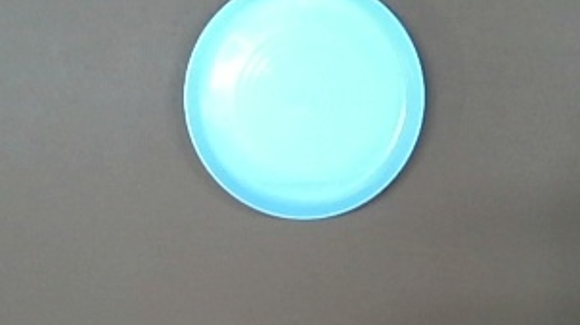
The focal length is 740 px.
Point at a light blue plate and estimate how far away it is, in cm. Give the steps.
Position in the image: (303, 96)
Edge pixels: (184, 97), (423, 97)
Size in the image = 423 - 184 = 239 px
Actual size: about 18.5 cm
Depth = focal length * actual size / size in the image = 740 * 18.5 / 239 = 57.3 cm
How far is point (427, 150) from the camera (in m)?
0.59
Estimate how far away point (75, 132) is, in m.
0.60
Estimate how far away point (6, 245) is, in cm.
62.0
